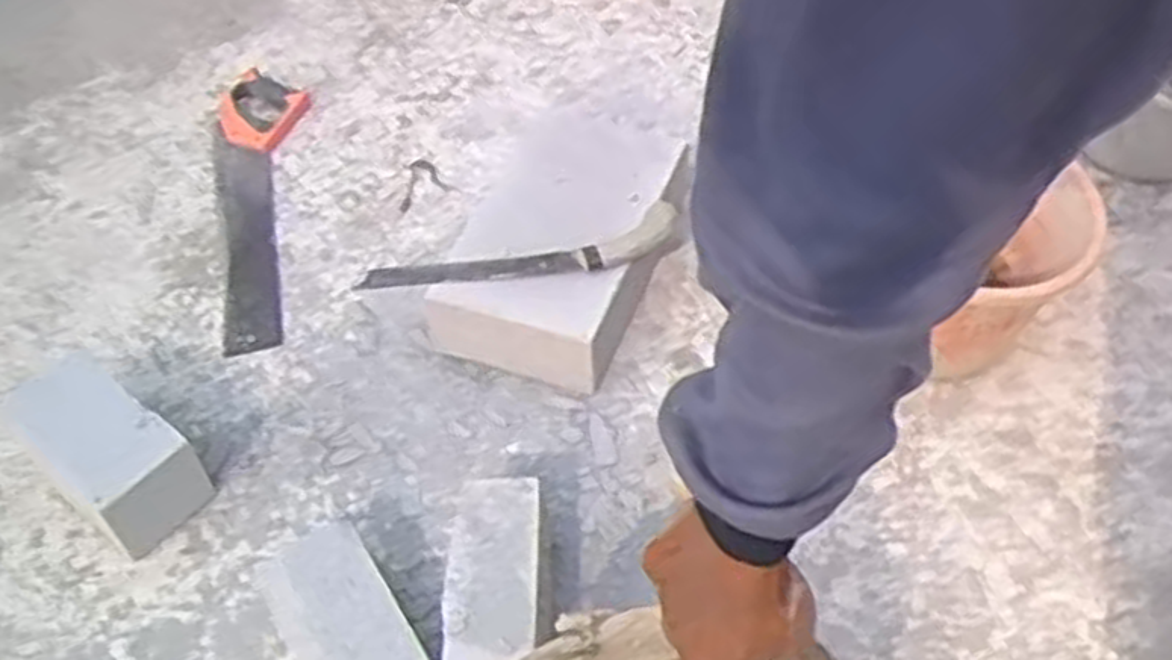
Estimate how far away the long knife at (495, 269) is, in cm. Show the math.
Opposite edges: (355, 290), (678, 212)
Physical size across the view ≈ 37.0 cm
Size in the image = √((678 − 355)² + (290 − 212)²) = 332 px
Focal length ≈ 1120 px
Depth = focal length × physical size / size in the image = 1120 × 37.0 / 332 = 124.8 cm
